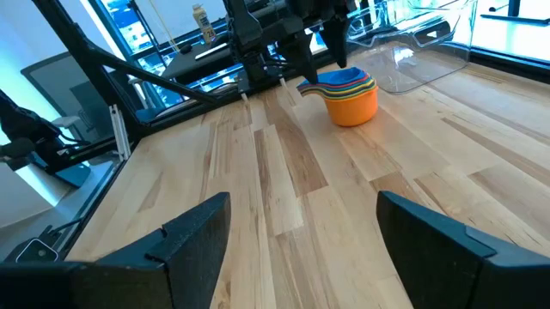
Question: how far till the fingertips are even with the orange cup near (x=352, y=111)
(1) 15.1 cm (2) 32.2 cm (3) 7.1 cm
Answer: 2

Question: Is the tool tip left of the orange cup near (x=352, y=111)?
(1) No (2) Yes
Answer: 2

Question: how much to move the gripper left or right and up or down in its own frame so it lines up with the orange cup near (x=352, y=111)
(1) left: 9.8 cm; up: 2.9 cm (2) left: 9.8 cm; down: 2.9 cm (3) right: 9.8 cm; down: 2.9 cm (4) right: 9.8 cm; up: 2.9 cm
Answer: 3

